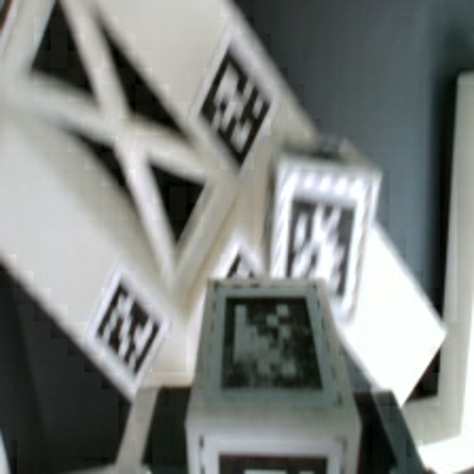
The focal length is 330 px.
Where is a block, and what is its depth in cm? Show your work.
Position in the image: (322, 210)
Edges: (272, 225), (365, 244)
Size in pixels = √((365 − 272)² + (244 − 225)²) = 95 px
True size ≈ 3.1 cm
Distance from the camera = focal length × true size ÷ size in pixels = 330 × 3.1 ÷ 95 = 10.8 cm
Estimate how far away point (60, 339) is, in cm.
25.0
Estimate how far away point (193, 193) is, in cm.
23.2
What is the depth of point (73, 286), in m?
0.143
